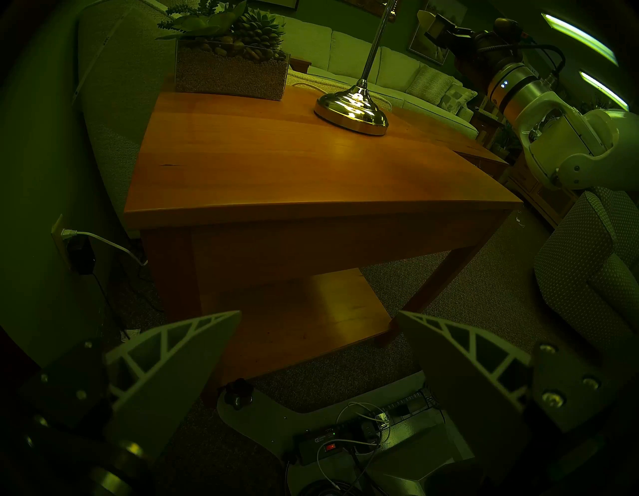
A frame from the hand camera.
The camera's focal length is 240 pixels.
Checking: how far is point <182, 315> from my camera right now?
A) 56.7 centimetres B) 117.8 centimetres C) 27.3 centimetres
C
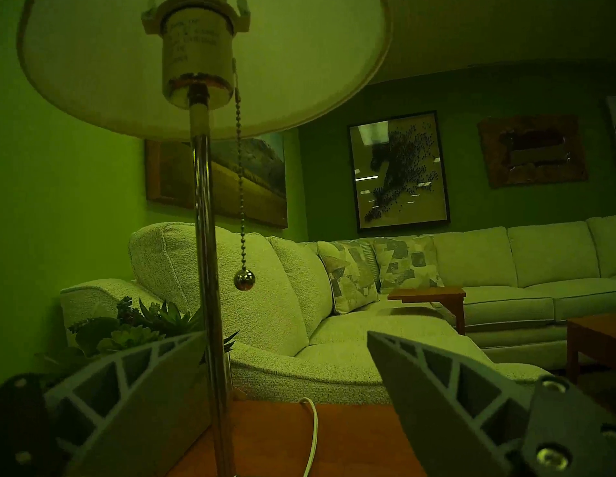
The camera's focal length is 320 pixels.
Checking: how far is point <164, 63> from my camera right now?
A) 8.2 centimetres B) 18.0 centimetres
B
